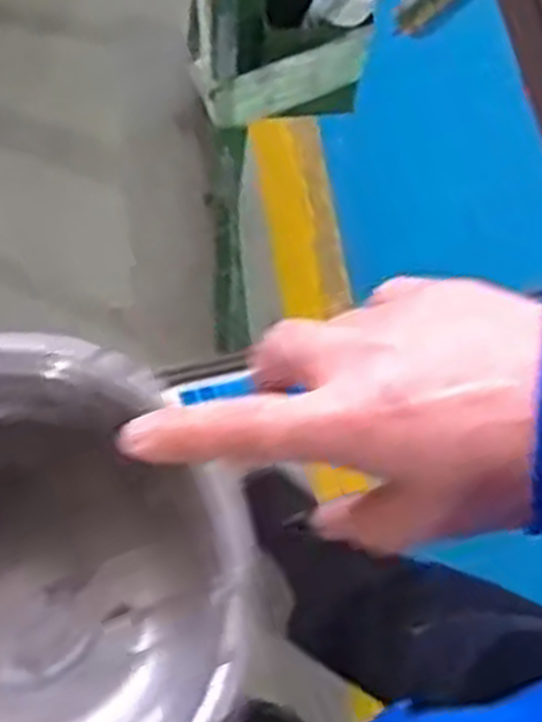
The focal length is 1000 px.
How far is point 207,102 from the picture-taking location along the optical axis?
0.902 metres

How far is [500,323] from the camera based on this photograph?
14.21 inches

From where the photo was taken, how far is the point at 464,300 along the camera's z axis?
1.225ft

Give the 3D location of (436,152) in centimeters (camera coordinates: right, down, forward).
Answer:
(23.0, -29.4, 140.9)

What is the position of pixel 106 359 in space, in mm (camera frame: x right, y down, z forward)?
(-71, -1, 426)

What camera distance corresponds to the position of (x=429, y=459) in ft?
1.102

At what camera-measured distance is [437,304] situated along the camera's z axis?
376mm

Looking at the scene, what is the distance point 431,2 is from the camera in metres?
0.972

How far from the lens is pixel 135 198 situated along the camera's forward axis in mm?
1495

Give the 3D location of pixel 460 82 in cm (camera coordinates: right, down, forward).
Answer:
(25.5, -37.8, 135.4)

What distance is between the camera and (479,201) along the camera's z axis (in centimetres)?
140.6

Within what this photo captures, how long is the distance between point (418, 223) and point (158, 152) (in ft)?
1.295

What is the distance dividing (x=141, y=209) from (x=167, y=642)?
1.120m

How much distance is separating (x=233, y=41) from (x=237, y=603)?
0.586 m

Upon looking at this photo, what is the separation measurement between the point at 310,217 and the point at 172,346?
0.288 m

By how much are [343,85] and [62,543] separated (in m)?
0.658

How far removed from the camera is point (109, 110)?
1455mm
